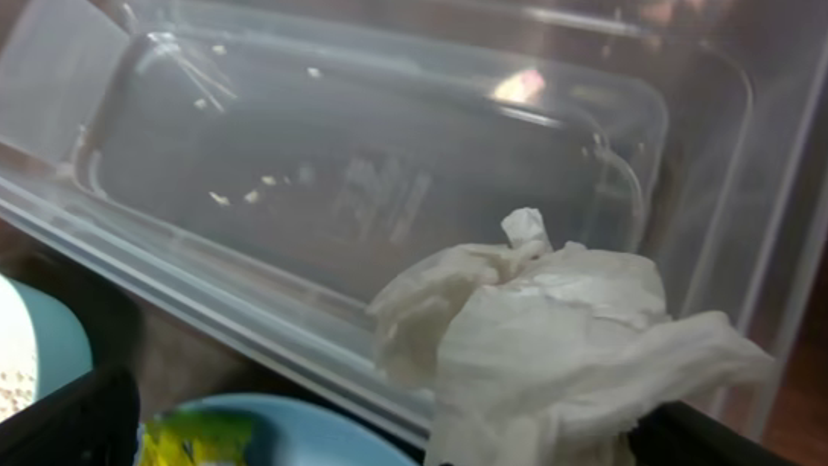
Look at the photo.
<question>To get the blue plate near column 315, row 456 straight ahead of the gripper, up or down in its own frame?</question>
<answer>Down.</answer>
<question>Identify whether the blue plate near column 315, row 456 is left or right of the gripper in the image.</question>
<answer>Left.</answer>
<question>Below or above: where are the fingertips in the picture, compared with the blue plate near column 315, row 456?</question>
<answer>Above.</answer>
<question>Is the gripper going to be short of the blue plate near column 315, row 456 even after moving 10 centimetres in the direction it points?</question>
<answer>Nope.</answer>
